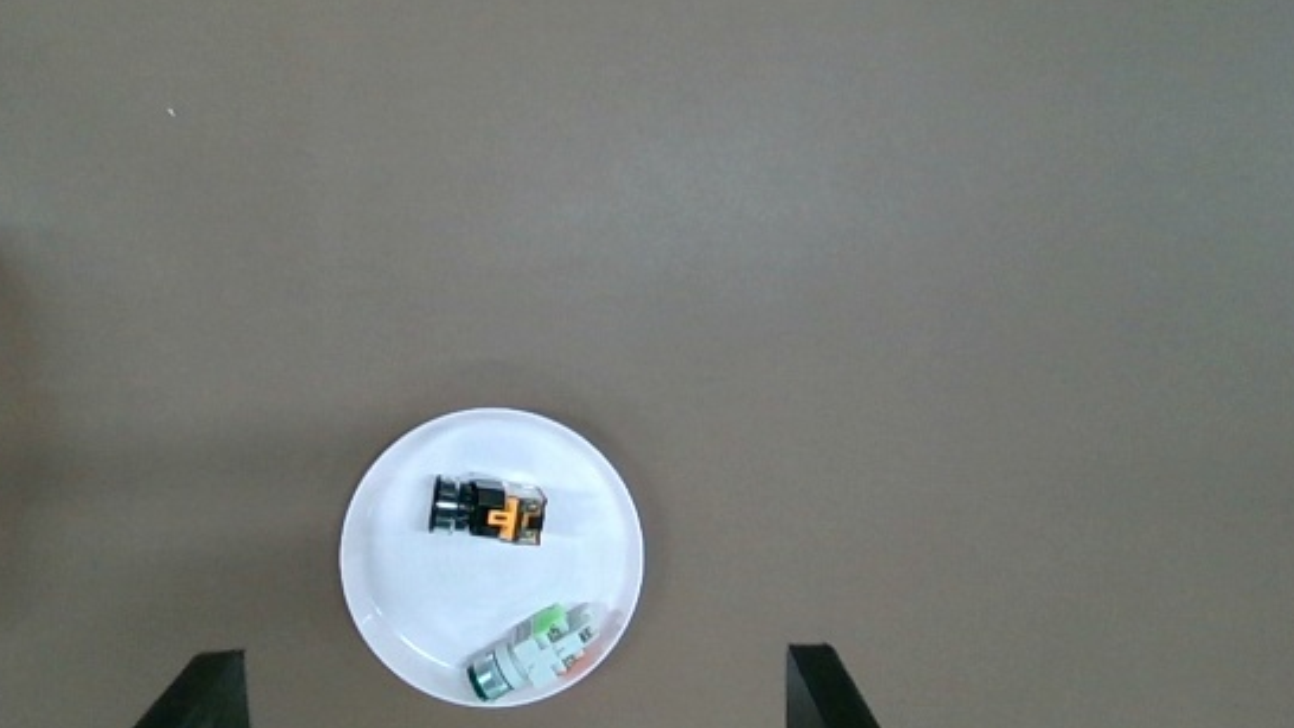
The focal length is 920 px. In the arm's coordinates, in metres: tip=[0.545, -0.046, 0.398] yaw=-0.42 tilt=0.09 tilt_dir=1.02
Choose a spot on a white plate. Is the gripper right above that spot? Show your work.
White plate: pixel (432, 598)
Going straight down, the gripper lands at: (546, 409)
Offset right in the picture ≈ -0.072 m
Offset up in the picture ≈ -0.118 m
Picture right, in the arm's axes = (cos(yaw), sin(yaw)) = (cos(-0.42), sin(-0.42)) = (0.913, -0.408)
Picture up, in the arm's axes = (-sin(yaw), cos(yaw)) = (0.408, 0.913)
Move = offset right × picture right + offset up × picture up = -0.072 × (0.913, -0.408) + (-0.118) × (0.408, 0.913) = (-0.114, -0.078) m
New position = tip + move = (0.545, -0.046) + (-0.114, -0.078) = (0.431, -0.124) m
Length of the move = √((-0.114)² + (-0.078)²) = 0.138 m
Lined up (within 0.02 m)? 0.138 ≥ 0.02, so no
